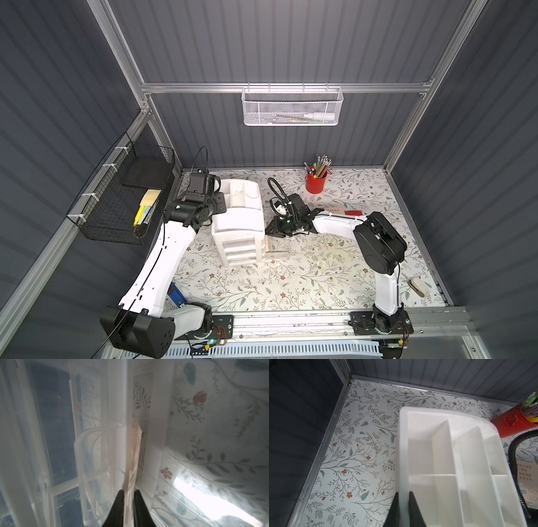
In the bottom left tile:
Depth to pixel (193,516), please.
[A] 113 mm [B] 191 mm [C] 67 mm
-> [A]
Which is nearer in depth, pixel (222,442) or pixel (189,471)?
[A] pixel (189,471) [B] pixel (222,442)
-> [B]
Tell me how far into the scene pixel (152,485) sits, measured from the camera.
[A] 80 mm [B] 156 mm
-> [B]
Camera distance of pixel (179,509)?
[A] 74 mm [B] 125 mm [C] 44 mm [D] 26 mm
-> [B]
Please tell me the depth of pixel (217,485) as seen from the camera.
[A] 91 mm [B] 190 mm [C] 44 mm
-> [A]
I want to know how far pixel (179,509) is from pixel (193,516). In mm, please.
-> 15 mm
